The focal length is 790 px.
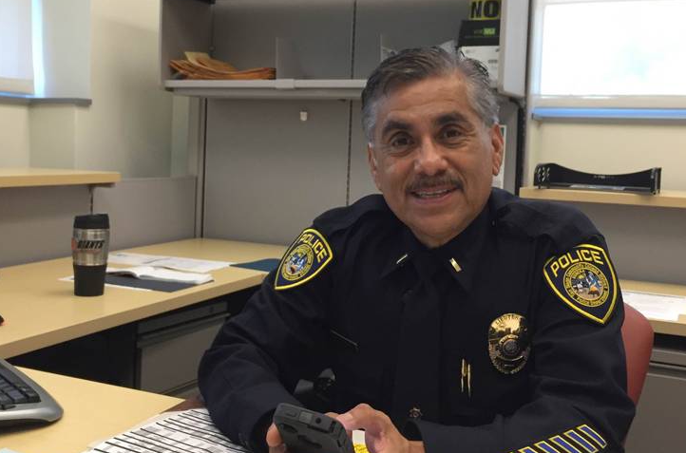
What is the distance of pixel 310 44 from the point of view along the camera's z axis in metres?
3.07

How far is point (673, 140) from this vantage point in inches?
105

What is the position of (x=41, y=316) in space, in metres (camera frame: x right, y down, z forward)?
(-0.68, 0.20, 1.75)

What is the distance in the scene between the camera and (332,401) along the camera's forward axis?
4.51 ft

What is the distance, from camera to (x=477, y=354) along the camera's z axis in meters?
1.23

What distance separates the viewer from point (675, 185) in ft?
8.82

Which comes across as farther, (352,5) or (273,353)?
(352,5)

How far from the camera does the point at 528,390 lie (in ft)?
3.96

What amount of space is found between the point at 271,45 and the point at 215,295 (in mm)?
1336

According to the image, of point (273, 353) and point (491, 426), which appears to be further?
point (273, 353)

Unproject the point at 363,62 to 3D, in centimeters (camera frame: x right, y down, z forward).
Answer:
(8, -63, 299)

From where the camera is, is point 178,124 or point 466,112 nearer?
point 466,112

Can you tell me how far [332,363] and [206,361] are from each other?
0.24m

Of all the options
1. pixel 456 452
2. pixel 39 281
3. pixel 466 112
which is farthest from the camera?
pixel 39 281

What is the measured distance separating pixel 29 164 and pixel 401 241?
2041mm

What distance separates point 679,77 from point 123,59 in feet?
6.62

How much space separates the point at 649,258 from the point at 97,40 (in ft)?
6.90

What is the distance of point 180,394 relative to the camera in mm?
2229

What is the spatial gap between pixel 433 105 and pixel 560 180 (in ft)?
4.82

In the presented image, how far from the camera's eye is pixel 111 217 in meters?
2.78

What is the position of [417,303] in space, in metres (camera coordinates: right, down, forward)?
(0.12, 0.12, 1.24)

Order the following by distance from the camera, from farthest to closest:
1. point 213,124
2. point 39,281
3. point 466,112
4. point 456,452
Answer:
1. point 213,124
2. point 39,281
3. point 466,112
4. point 456,452

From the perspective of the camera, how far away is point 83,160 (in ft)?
9.49
